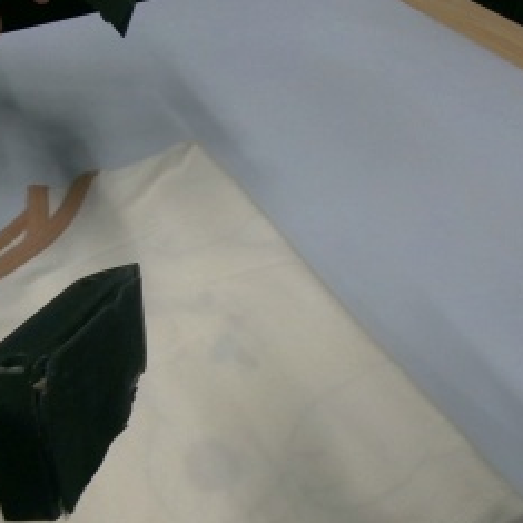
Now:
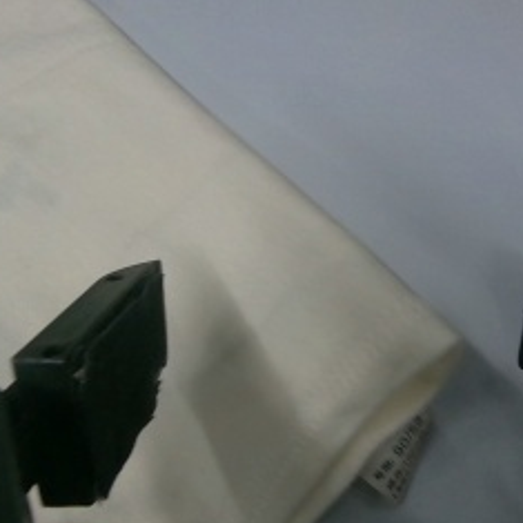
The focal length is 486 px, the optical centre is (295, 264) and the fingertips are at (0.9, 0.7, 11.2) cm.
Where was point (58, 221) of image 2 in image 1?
[259, 381]
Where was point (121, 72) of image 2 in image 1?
[300, 283]
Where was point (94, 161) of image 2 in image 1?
[282, 342]
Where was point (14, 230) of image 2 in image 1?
[228, 381]
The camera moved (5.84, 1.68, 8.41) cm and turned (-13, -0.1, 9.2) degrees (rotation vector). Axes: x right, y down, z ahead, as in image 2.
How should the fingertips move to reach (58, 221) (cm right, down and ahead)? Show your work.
In image 1: (259, 381)
Lens distortion: small
Corrected for the turn = (259, 381) rotated by (13, 0.1, -9.2) degrees = (271, 273)
Shift in x = 271 - 58 = 213 px
Pixels from centre = 271 - 295 = -24 px
Depth = (focal length * move right - pixels from centre * move ahead) / shift = (486 * 5.84 - (-24) * 8.41) / 213 = (2838.24 - (-201.84)) / 213 = 3040.08 / 213 = 14.3 cm
Right of the camera = (x - centre x) * depth / focal length = (58 - 295) * 14.3 / 486 = -7.0 cm
Down from the camera = (y - centre y) * depth / focal length = (221 - 264) * 14.3 / 486 = -1.3 cm
Offset = (right, down, depth) - fingertips = (-7.0, -1.3, 14.3) - (0.9, 0.7, 11.2) = (-7.9, -2.0, 3.1) cm
If I closed now, would that point be between the fingertips? no
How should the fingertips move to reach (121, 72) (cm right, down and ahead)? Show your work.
In image 1: (300, 283)
Lens distortion: small
Corrected for the turn = (300, 283) rotated by (13, 0.1, -9.2) degrees = (295, 171)
Shift in x = 295 - 121 = 174 px
Pixels from centre = 295 - 295 = 0 px
Depth = (focal length * move right - pixels from centre * move ahead) / shift = (486 * 5.84 - 0 * 8.41) / 174 = (2838.24 - 0) / 174 = 2838.24 / 174 = 16.3 cm
Right of the camera = (x - centre x) * depth / focal length = (121 - 295) * 16.3 / 486 = -5.8 cm
Down from the camera = (y - centre y) * depth / focal length = (72 - 264) * 16.3 / 486 = -6.4 cm
Offset = (right, down, depth) - fingertips = (-5.8, -6.4, 16.3) - (0.9, 0.7, 11.2) = (-6.7, -7.1, 5.1) cm
If I closed now, would that point be between the fingertips? no
